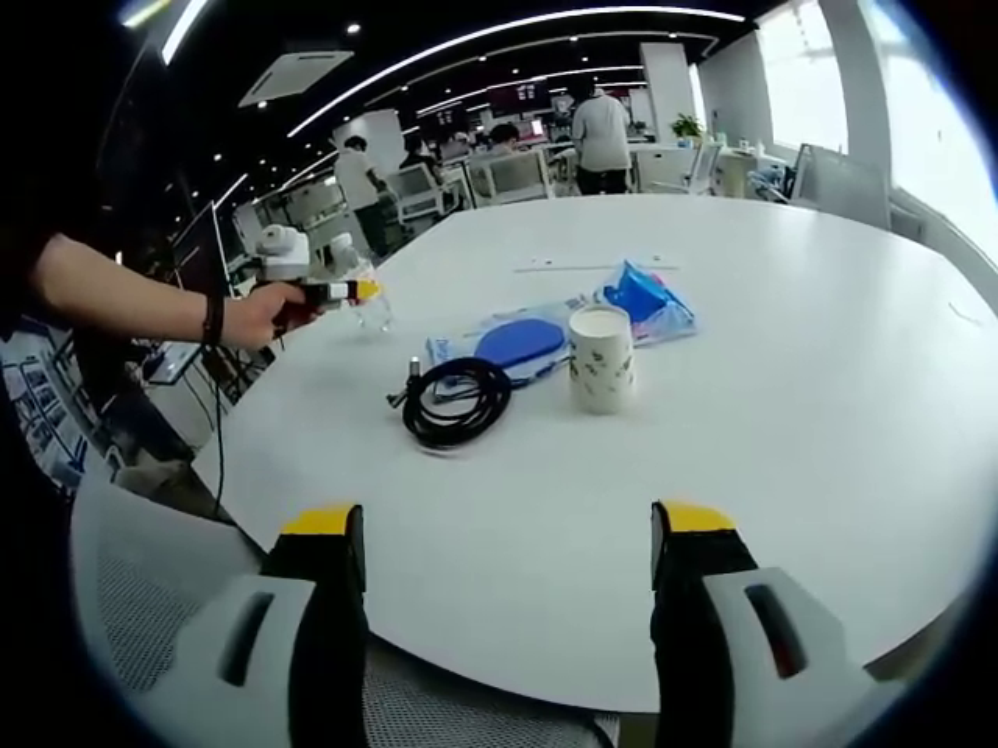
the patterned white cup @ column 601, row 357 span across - 5.6 cm
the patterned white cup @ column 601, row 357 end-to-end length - 9.9 cm
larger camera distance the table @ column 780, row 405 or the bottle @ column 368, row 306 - The bottle
